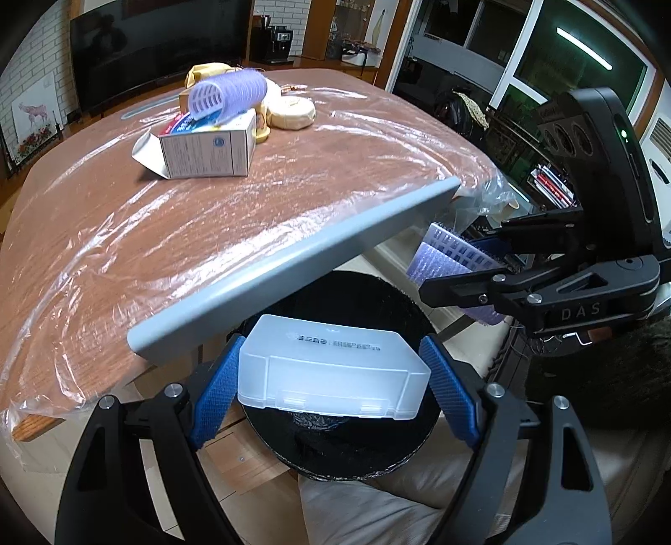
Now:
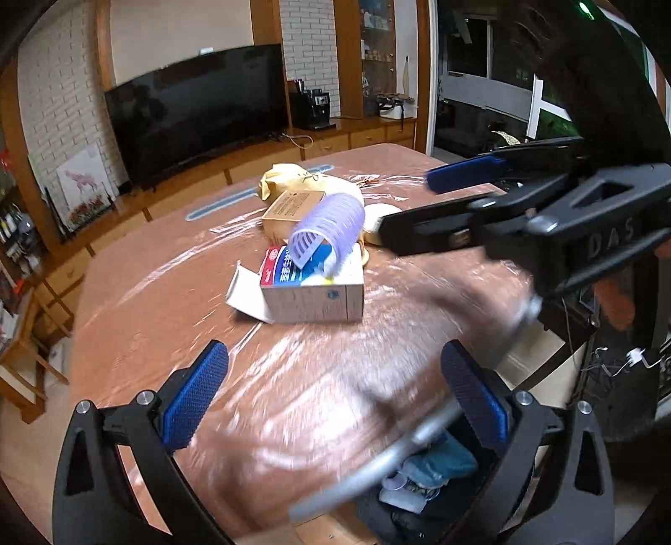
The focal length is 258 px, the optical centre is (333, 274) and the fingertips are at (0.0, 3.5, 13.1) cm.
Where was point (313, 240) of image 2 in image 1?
[208, 93]
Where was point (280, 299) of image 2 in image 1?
[175, 149]
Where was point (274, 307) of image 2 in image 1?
[170, 159]
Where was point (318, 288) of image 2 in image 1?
[206, 135]
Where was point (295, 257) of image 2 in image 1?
[194, 114]
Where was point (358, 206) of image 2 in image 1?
[260, 80]
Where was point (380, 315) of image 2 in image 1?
[266, 174]
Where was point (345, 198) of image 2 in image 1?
[251, 73]
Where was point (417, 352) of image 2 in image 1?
[294, 203]
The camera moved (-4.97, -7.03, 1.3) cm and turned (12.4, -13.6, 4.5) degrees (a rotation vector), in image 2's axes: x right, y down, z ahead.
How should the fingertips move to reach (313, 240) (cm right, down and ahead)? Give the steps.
Match in image 1: (208, 93)
Lens distortion: too large to triangulate
Estimated depth ≈ 16.6 cm
Right of the camera = (x − centre x) × depth ÷ focal length = (313 − 333) × 16.6 ÷ 258 = -1.3 cm
Down from the camera = (y − centre y) × depth ÷ focal length = (240 − 274) × 16.6 ÷ 258 = -2.2 cm
From the fingertips = (right, down, depth) − fingertips = (-1.3, -2.2, 16.6) − (0.0, 3.5, 13.1) = (-1.3, -5.7, 3.5) cm
Would closing now pinch that exact spot? no
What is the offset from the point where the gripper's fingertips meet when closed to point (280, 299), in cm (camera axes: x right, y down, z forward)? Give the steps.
Match in image 1: (175, 149)
Lens distortion: too large to triangulate
Estimated depth ≈ 18.7 cm
Right of the camera = (x − centre x) × depth ÷ focal length = (280 − 333) × 18.7 ÷ 258 = -3.8 cm
Down from the camera = (y − centre y) × depth ÷ focal length = (299 − 274) × 18.7 ÷ 258 = 1.8 cm
From the fingertips = (right, down, depth) − fingertips = (-3.8, 1.8, 18.7) − (0.0, 3.5, 13.1) = (-3.8, -1.7, 5.6) cm
Would closing now pinch that exact spot? no
